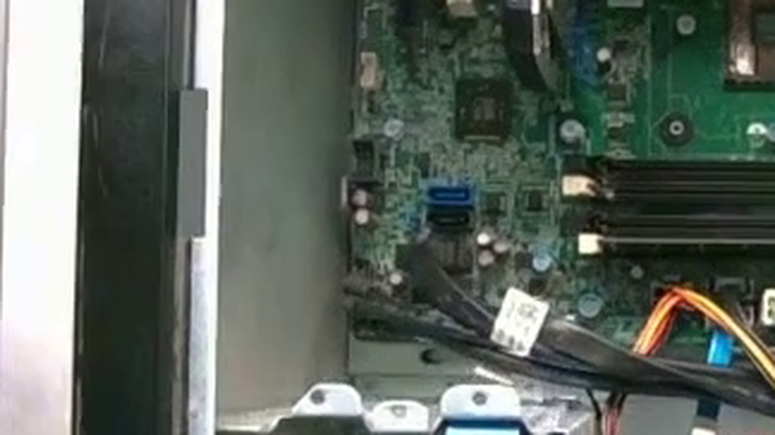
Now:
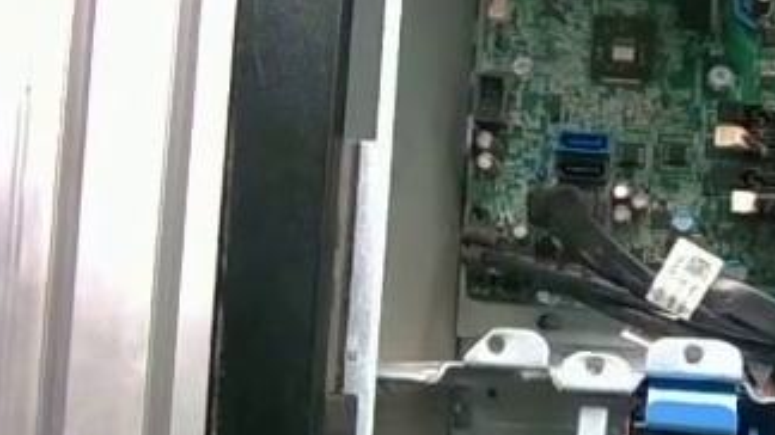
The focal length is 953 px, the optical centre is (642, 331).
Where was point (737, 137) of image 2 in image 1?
[583, 186]
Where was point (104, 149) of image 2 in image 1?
[21, 217]
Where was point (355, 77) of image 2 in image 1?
[183, 186]
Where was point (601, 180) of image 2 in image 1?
[468, 228]
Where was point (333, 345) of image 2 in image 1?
[177, 408]
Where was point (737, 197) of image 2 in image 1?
[584, 240]
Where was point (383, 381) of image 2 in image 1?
[223, 433]
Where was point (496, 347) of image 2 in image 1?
[318, 400]
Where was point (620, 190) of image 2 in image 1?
[483, 237]
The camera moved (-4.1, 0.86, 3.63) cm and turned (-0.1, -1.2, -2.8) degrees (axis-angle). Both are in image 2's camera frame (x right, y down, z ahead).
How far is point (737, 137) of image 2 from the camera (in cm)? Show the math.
In image 1: (583, 186)
Lens distortion: small
Without the rotation = (583, 186) rotated by (0.1, 1.2, 2.8) degrees = (610, 182)
Shift in x = 610 - 737 = -127 px
Pixels from centre = 610 - 642 = -32 px
Depth = (focal length · move right - pixels from centre · move ahead) / shift = (953 · (-4.1) - (-32) · 3.63) / (-127) = (-3907.3 - (-116.16)) / (-127) = -3791.14 / (-127) = 29.9 cm
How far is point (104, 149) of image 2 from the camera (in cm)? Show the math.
In image 1: (21, 217)
Lens distortion: too large to triangulate
Depth by eye ≈ 34.3 cm
